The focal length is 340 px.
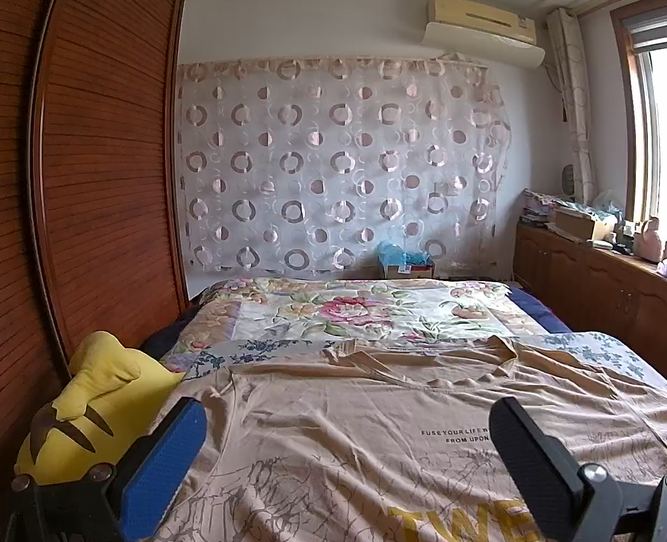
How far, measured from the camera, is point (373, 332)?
106.9 cm

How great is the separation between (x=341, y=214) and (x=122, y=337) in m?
1.552

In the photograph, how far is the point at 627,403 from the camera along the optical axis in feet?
0.859

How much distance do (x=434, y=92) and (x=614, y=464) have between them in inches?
87.86

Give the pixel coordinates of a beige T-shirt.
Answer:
(344, 455)

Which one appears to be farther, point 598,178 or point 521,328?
point 598,178

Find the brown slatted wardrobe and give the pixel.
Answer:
[27,215]

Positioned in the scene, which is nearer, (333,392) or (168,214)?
(333,392)

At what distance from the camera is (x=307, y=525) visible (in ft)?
0.603

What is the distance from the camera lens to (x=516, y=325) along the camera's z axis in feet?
3.591

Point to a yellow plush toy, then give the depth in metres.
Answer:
(93, 411), 0.404 metres

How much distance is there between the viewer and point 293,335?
105.9 cm

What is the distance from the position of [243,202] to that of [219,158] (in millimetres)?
339

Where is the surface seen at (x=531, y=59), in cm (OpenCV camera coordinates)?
(135.8, -155.3, 173.1)

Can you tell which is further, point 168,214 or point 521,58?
point 521,58

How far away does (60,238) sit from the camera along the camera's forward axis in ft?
1.904

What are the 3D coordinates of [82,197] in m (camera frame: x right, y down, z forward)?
(-0.627, -0.203, 0.659)

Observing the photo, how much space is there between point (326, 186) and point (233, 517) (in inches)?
79.53

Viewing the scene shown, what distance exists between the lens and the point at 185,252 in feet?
7.070

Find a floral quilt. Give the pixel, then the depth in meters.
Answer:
(355, 313), 1.250 meters

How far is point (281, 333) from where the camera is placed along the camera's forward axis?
3.544 feet
